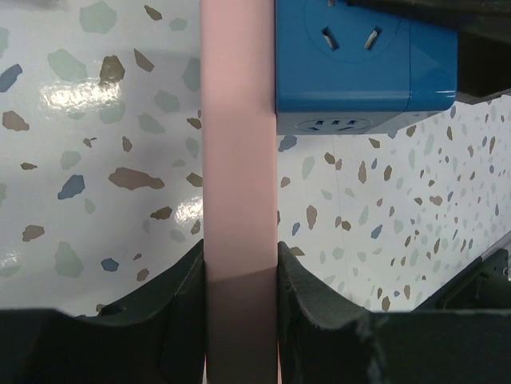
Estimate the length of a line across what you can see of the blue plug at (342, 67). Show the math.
Real size ≈ 5.8 cm
Edges: (276, 67), (457, 67)
Size in pixels = 457 − 276 = 181 px
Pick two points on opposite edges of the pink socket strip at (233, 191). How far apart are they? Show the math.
Real size ≈ 2.4 cm
Edges: (204, 192), (276, 191)
Size in pixels = √((276 − 204)² + (192 − 191)²) = 72 px
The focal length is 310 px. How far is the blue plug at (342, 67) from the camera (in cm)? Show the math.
Distance from the camera = focal length × real size ÷ size in pixels = 310 × 5.8 ÷ 181 = 9.9 cm
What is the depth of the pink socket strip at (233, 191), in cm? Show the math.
Distance from the camera = focal length × real size ÷ size in pixels = 310 × 2.4 ÷ 72 = 10.3 cm
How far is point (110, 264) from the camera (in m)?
0.18
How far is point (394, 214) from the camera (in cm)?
33.1
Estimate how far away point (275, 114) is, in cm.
10.4
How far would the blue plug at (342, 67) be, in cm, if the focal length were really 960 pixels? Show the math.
Distance from the camera = focal length × real size ÷ size in pixels = 960 × 5.8 ÷ 181 = 30.8 cm
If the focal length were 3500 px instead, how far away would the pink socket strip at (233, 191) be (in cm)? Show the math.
Distance from the camera = focal length × real size ÷ size in pixels = 3500 × 2.4 ÷ 72 = 116.7 cm
